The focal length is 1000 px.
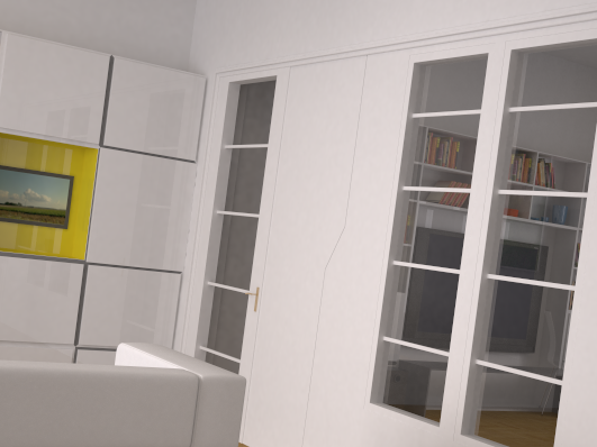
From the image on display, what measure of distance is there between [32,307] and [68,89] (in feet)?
4.98

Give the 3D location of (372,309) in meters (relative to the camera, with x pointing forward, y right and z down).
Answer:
(5.39, 0.40, 0.47)

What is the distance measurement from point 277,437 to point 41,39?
3.13 meters

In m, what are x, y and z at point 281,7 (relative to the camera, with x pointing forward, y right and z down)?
(6.69, -0.11, -1.43)

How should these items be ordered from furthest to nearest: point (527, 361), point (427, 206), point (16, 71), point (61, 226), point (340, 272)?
point (61, 226) > point (16, 71) > point (340, 272) > point (427, 206) > point (527, 361)

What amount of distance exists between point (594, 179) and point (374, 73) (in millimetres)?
1834

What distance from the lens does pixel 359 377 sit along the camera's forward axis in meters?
5.42

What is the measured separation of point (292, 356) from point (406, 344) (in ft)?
3.53

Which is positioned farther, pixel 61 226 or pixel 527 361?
pixel 61 226

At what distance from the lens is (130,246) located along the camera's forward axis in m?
7.29

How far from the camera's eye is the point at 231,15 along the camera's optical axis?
7.33 meters

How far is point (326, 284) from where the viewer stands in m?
5.81

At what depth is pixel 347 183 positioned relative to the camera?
5.75 metres

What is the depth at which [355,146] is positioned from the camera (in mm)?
5724

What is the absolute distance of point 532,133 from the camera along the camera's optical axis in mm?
4559

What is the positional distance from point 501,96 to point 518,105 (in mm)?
95

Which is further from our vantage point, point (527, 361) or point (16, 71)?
point (16, 71)

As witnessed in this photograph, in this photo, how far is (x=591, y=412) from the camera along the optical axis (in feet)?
13.1

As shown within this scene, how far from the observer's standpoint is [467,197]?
490cm

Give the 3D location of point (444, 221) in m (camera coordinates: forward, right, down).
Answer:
(5.02, 0.74, -0.01)

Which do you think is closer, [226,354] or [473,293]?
[473,293]

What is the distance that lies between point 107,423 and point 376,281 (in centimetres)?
242

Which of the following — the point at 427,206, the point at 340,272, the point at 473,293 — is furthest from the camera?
the point at 340,272
